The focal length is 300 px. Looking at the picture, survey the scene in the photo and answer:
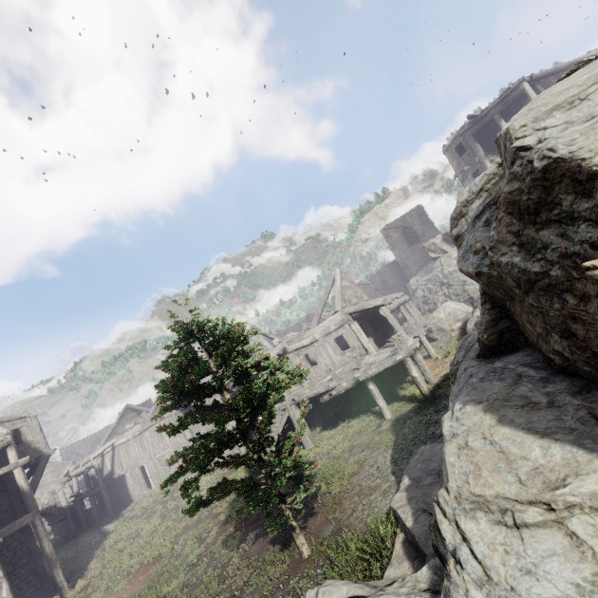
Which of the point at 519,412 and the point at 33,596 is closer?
the point at 519,412

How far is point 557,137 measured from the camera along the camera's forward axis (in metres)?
2.96

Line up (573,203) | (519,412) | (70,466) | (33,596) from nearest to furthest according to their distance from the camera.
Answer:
(573,203) < (519,412) < (33,596) < (70,466)

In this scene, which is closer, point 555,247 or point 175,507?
point 555,247

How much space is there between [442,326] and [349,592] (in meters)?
20.4

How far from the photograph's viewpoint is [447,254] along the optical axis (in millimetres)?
25063

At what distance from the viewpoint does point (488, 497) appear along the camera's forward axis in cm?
380

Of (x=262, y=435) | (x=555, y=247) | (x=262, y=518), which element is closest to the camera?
(x=555, y=247)

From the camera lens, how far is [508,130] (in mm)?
3819

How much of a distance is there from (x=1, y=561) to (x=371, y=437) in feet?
65.8

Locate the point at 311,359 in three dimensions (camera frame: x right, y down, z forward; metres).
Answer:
(0.89, 4.30, 21.59)

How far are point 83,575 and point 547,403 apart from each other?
24315 millimetres

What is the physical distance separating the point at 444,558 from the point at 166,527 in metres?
18.7

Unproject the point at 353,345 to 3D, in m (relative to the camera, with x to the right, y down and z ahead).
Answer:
(3.15, 2.74, 17.62)

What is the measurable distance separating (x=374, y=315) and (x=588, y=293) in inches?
741

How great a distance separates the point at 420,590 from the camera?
4.47 meters

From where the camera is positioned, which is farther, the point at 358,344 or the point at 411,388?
the point at 358,344

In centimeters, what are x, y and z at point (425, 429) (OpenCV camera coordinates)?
(487, 503, 1173)

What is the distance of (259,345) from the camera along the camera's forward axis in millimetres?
8823

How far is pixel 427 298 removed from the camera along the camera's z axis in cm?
2661

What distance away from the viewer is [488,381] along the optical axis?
16.7ft

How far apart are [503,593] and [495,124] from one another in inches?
1264

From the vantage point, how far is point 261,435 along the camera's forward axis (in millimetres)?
7884
